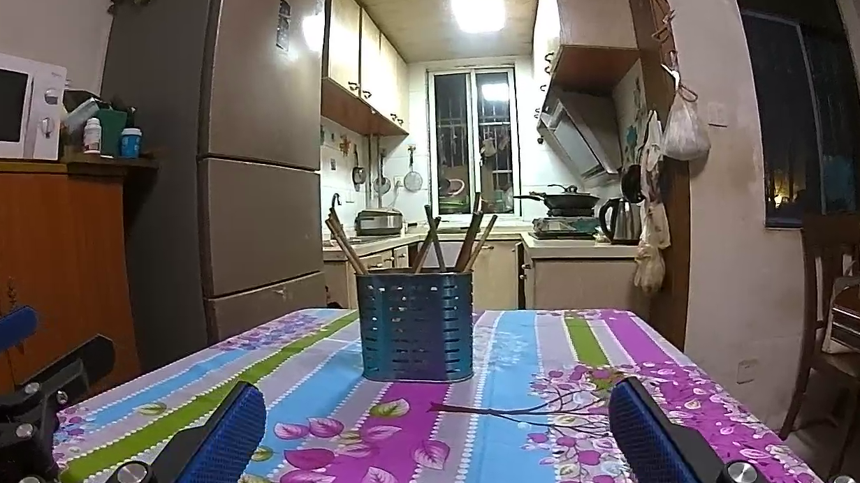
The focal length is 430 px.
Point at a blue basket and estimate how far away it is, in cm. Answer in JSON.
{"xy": [415, 318], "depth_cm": 52.6}
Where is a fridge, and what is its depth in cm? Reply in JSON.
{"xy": [217, 41], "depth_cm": 89.6}
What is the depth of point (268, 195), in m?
1.162
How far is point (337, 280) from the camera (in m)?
1.911
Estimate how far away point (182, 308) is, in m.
0.986
